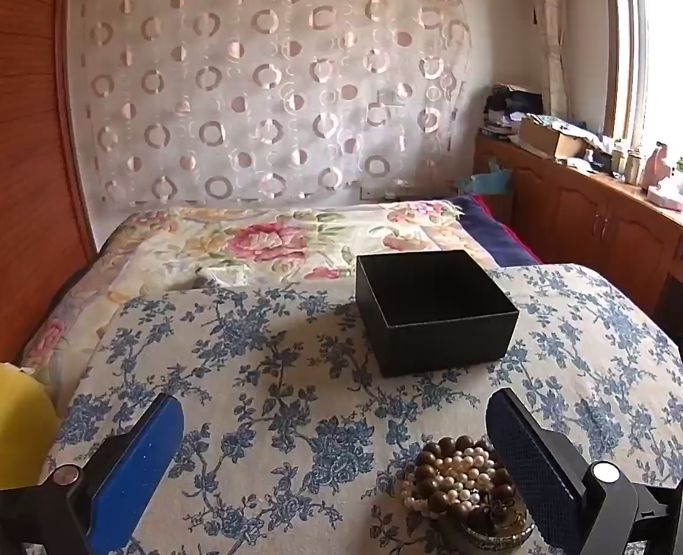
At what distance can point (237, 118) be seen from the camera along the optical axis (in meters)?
1.91

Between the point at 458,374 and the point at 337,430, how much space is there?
0.12 m

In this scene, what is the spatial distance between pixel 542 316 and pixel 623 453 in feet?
0.67

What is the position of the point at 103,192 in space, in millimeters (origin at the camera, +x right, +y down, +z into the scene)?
(-1440, -525, 1912)

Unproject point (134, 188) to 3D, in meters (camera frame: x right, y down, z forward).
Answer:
(-1.229, -0.539, 1.957)

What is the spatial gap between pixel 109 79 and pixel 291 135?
1147 mm

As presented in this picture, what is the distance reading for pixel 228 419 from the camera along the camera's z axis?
280 mm

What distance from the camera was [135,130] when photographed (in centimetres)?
180.1

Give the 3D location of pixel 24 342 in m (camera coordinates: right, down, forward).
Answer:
(-0.826, 0.162, 0.710)

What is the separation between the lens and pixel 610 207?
1.26m

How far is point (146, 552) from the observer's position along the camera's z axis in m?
0.17

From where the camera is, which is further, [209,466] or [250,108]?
[250,108]

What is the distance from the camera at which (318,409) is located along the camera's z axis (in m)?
0.29

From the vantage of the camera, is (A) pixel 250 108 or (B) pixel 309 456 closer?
(B) pixel 309 456

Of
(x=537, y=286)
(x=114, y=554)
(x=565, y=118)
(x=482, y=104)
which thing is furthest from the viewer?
(x=482, y=104)

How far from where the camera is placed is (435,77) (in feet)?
6.44

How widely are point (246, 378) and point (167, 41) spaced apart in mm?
2075

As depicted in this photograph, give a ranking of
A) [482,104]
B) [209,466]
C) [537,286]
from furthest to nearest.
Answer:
[482,104]
[537,286]
[209,466]

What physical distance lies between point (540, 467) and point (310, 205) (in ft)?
7.35

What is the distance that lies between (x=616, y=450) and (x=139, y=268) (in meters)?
1.14

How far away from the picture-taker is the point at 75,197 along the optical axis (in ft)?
3.45

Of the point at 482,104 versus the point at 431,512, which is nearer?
the point at 431,512

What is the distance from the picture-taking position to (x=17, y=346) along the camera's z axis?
0.68 m
